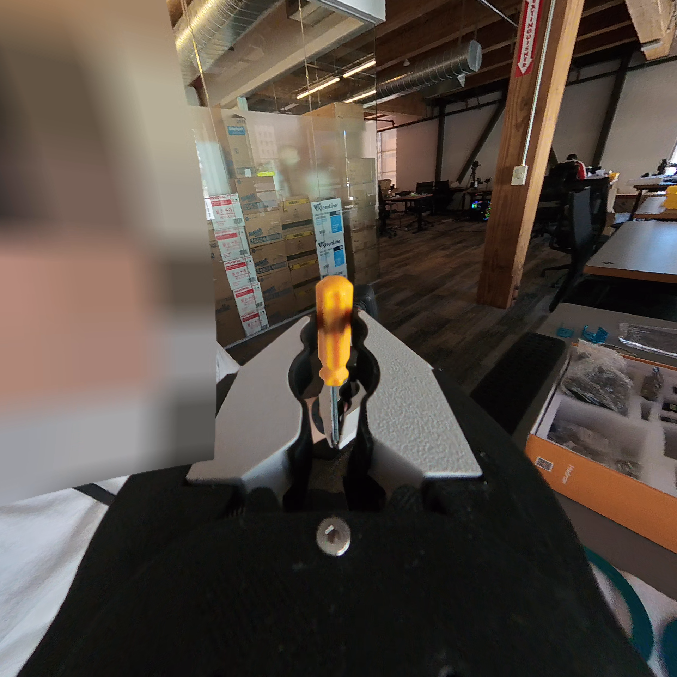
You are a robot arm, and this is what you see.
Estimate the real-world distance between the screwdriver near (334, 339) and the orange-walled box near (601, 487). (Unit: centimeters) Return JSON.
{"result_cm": 46.6}
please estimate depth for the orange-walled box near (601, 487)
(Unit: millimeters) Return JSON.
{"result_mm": 378}
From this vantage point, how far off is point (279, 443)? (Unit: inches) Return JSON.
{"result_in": 2.8}
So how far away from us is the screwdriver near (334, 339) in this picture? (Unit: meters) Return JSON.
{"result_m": 0.145}
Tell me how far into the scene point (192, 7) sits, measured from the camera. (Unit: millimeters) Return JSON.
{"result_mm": 2529}
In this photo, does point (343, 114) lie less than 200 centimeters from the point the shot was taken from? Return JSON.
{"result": false}
